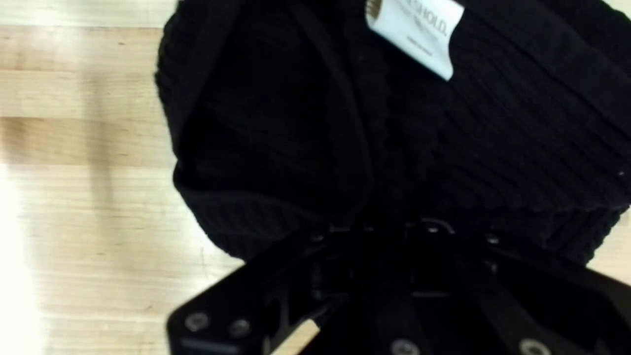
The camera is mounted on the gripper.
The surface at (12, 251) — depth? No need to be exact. Around 20 centimetres
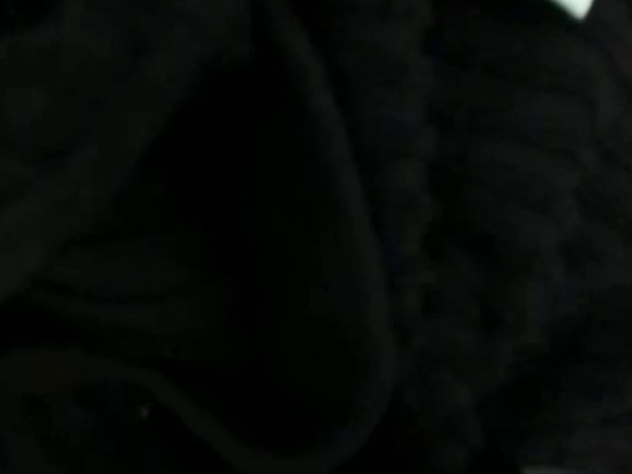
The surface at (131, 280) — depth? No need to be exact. Around 15 centimetres
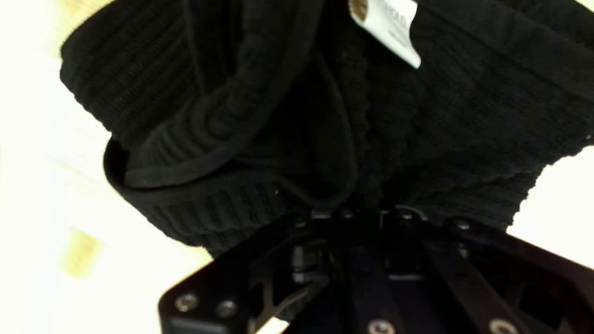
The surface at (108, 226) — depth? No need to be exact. Around 19 centimetres
